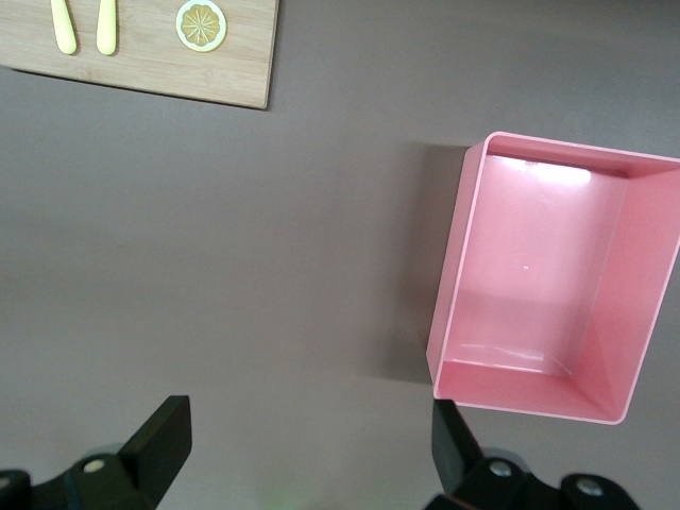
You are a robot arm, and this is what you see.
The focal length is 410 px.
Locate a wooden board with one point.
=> <138, 63>
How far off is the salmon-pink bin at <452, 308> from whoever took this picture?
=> 0.471 meters
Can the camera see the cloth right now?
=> No
